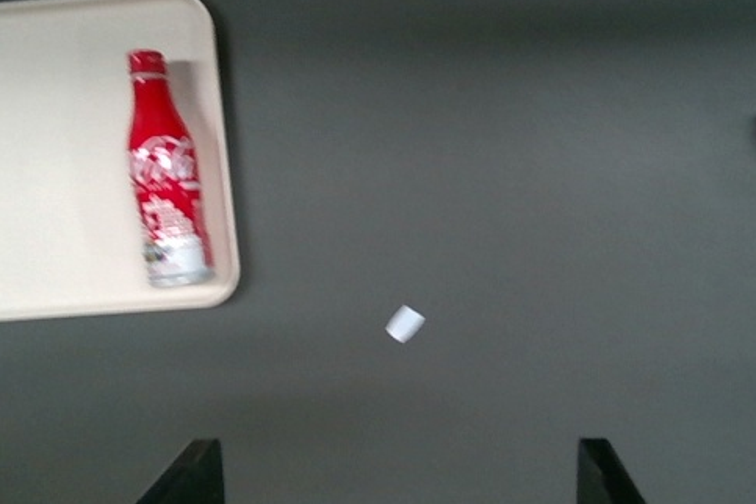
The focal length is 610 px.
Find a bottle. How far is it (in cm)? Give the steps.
Location: (162, 147)
Edges: (145, 50), (181, 284)
Size in pixels = √((181 − 145)² + (284 − 50)²) = 237 px
True size ≈ 19.1 cm
Depth = focal length × true size ÷ size in pixels = 610 × 19.1 ÷ 237 = 49.2 cm
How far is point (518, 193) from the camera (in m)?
0.52
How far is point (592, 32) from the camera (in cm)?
50.8
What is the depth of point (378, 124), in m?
0.52
